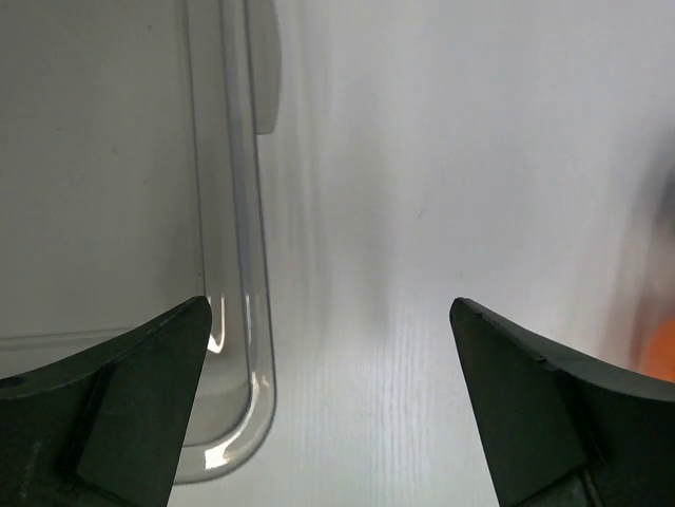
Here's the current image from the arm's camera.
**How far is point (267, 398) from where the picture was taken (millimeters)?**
282 mm.

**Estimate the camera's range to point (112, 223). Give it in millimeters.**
The depth is 283 mm.

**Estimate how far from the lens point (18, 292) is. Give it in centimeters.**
That's 28.2 cm.

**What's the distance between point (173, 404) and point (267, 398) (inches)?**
Close to 6.9 in.

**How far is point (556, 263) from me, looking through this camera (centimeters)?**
That's 28.7 cm.

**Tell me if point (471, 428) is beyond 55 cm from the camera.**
No.

